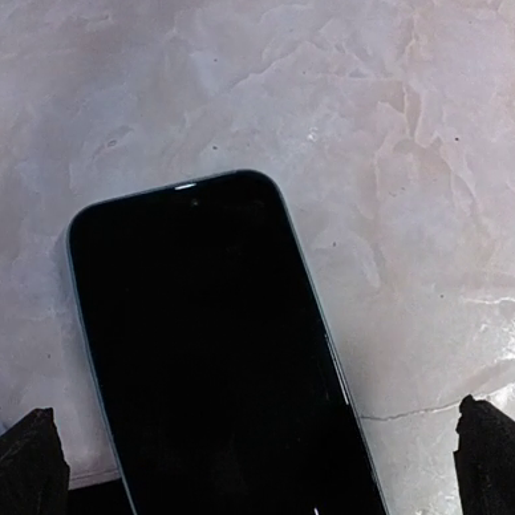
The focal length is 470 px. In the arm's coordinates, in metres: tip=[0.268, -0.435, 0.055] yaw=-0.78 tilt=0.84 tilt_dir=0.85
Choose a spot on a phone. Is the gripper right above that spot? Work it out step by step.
Phone: pixel (232, 424)
Spot straight below the gripper: (267, 424)
Offset right in the image ≈ -0.010 m
Offset up in the image ≈ 0.000 m
Image right, in the arm's axes = (cos(yaw), sin(yaw)) = (cos(-0.78), sin(-0.78)) = (0.711, -0.703)
Image up, in the arm's axes = (-sin(yaw), cos(yaw)) = (0.703, 0.711)
Move = offset right · image right + offset up · image up = -0.010 · (0.711, -0.703) + 0.000 · (0.703, 0.711) = (-0.007, 0.007) m
Target = tip + move = (0.268, -0.435) + (-0.007, 0.007) = (0.261, -0.428) m
Length of the move = √((-0.007)² + 0.007²) = 0.010 m
Lined up (within 0.02 m)? 0.010 < 0.02, so yes
